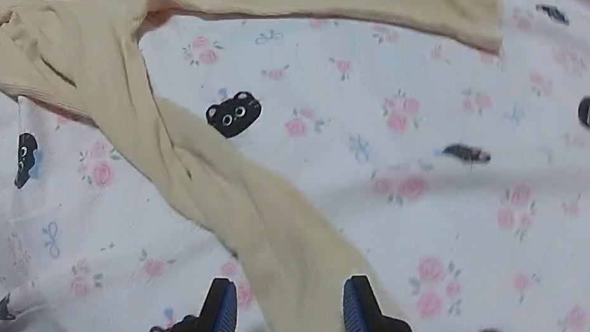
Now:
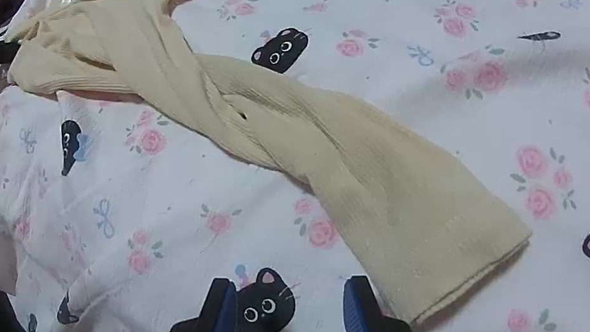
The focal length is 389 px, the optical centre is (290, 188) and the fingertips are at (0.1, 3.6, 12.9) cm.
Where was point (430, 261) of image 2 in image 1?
out of view
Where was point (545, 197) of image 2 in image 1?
[435, 302]
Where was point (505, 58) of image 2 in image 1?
[432, 174]
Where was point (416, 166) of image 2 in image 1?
[326, 265]
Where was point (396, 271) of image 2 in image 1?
out of view
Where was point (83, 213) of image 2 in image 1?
[31, 229]
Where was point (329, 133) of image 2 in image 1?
[260, 212]
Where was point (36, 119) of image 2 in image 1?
out of view
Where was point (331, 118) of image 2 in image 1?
[263, 201]
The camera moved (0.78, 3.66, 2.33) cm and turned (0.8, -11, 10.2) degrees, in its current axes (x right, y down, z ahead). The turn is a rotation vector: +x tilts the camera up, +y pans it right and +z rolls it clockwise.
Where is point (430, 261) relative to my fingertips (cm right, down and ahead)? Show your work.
In image 1: out of view, so can't triangulate
Estimated depth ≈ 12.6 cm
Right of the camera ≈ 4.8 cm
Down from the camera ≈ 2.5 cm
Offset = (right, down, depth) - fingertips = (4.8, 2.5, 12.6) - (0.1, 3.6, 12.9) = (4.7, -1.1, -0.3) cm
Would closing now pinch that exact spot? maybe
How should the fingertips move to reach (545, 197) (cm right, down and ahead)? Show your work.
In image 1: (435, 302)
Lens distortion: too large to triangulate
Estimated depth ≈ 12.9 cm
Right of the camera ≈ 10.0 cm
Down from the camera ≈ 0.4 cm
Offset = (right, down, depth) - fingertips = (10.0, 0.4, 12.9) - (0.1, 3.6, 12.9) = (9.9, -3.2, 0.0) cm
Would closing now pinch that exact spot? no
